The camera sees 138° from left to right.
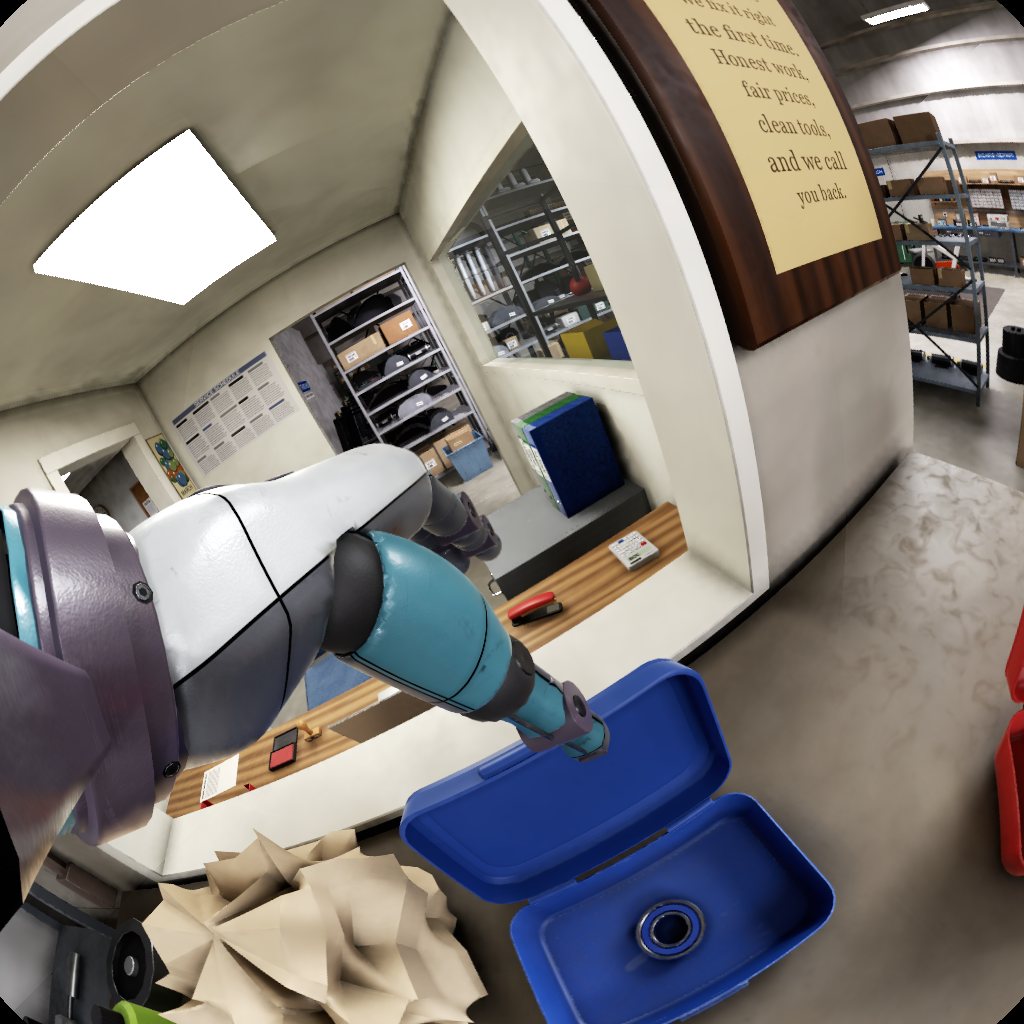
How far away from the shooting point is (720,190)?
0.770 feet

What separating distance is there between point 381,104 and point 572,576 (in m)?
1.763

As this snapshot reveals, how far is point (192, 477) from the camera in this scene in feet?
8.068

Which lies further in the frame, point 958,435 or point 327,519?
point 958,435

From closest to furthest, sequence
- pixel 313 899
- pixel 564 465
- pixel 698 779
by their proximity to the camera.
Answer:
pixel 313 899, pixel 698 779, pixel 564 465

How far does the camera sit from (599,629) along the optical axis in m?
0.479

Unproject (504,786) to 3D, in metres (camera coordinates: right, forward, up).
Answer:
(-0.005, 0.237, -0.179)

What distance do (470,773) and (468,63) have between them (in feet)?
4.944

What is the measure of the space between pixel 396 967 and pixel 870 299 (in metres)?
0.792

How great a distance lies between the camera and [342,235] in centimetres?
220.7

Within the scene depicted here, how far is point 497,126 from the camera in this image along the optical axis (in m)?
0.858

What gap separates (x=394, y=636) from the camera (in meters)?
0.093

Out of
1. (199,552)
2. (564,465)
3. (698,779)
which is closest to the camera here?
(199,552)

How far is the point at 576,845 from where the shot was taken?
25.5 cm

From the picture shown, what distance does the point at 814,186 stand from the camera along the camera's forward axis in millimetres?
254

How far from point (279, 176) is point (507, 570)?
69.22 inches

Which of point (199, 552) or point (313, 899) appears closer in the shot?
point (199, 552)

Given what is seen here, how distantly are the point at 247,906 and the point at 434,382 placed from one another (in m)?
14.436

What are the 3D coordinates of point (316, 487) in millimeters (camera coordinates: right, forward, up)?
(-47, 94, 6)

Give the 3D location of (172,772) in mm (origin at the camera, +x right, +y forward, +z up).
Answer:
(-56, 45, -43)

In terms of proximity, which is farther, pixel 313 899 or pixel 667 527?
pixel 667 527

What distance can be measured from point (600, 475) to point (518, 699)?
143.3 centimetres

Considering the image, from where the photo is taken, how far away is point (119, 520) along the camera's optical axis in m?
3.640
